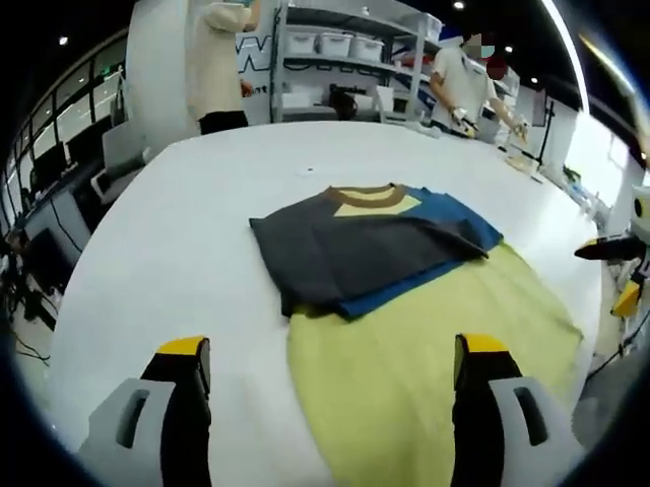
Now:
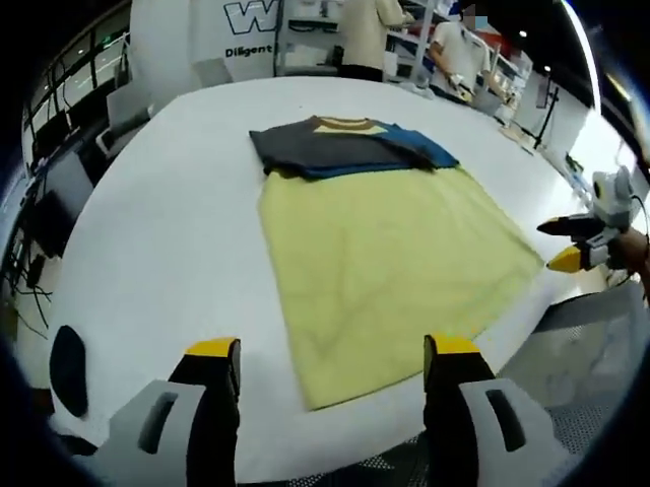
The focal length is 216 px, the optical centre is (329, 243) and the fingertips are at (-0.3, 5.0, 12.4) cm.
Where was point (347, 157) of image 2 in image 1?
[389, 267]
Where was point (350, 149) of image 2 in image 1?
[389, 249]
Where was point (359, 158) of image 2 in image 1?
[402, 267]
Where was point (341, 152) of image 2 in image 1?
[379, 258]
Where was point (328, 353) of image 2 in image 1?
out of view
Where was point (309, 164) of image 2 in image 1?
[344, 292]
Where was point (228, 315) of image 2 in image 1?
out of view
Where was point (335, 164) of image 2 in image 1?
[377, 285]
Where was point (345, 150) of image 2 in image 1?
[383, 252]
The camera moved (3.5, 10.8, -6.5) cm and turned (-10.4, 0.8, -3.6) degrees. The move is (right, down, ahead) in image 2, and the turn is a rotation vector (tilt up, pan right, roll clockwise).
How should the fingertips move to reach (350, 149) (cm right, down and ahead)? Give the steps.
Match in image 1: (389, 249)
Lens distortion: too large to triangulate
Depth by eye: about 30.4 cm
Right of the camera: about 3.2 cm
Down from the camera: about -14.2 cm
Offset = (right, down, depth) - fingertips = (3.2, -14.2, 30.4) - (-0.3, 5.0, 12.4) = (3.5, -19.2, 18.0) cm
Is that point where the fingertips would close? no
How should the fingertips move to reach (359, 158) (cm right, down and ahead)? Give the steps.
Match in image 1: (402, 267)
Lens distortion: too large to triangulate
Depth by eye: about 28.8 cm
Right of the camera: about 4.1 cm
Down from the camera: about -12.0 cm
Offset = (right, down, depth) - fingertips = (4.1, -12.0, 28.8) - (-0.3, 5.0, 12.4) = (4.4, -17.0, 16.4) cm
Is that point where the fingertips would close? no
